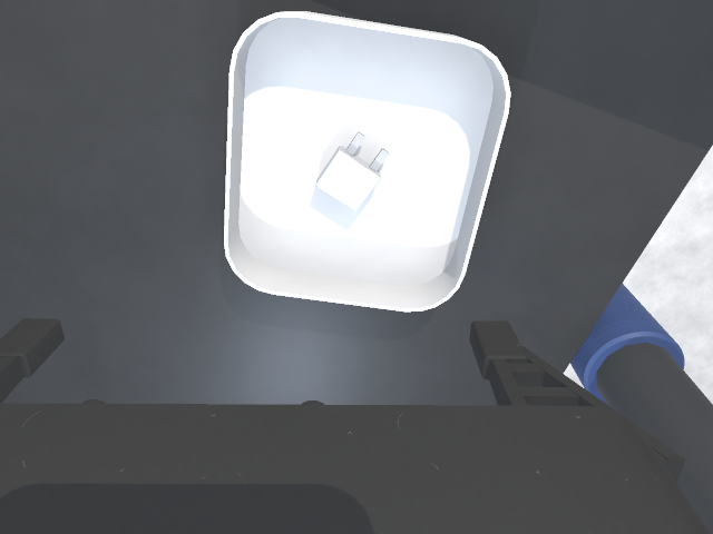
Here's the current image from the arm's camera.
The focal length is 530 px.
**What's the range from the camera to the tray at (322,110)?**
~395 millimeters

**What's the range from the camera to point (244,240)?**
~445 millimeters

**What's the range from the camera to the plug at (351,175)?**
~398 millimeters

